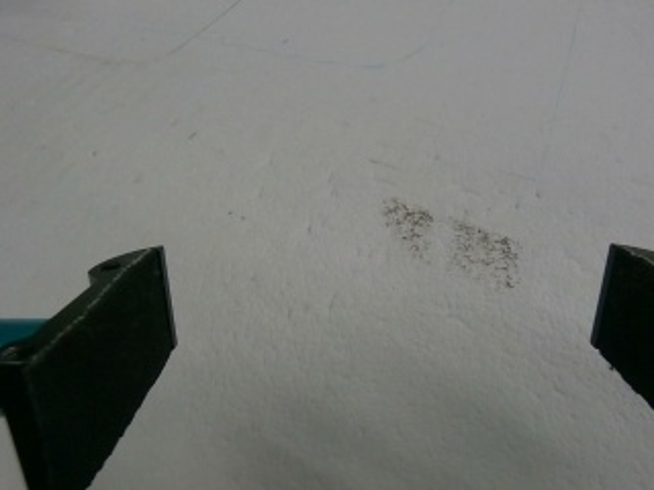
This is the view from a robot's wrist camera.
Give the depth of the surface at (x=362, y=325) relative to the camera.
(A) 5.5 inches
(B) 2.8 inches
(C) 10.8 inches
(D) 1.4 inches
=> (A) 5.5 inches
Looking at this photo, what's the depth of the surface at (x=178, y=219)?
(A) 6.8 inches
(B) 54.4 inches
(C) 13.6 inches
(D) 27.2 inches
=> (A) 6.8 inches
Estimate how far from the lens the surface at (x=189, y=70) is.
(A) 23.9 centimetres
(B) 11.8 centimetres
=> (A) 23.9 centimetres
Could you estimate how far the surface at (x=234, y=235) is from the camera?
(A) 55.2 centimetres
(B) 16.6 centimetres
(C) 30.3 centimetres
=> (B) 16.6 centimetres
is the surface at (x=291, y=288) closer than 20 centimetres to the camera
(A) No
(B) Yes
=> (B) Yes
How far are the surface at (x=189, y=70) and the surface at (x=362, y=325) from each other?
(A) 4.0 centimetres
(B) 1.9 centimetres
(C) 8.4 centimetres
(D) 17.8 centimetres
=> (D) 17.8 centimetres
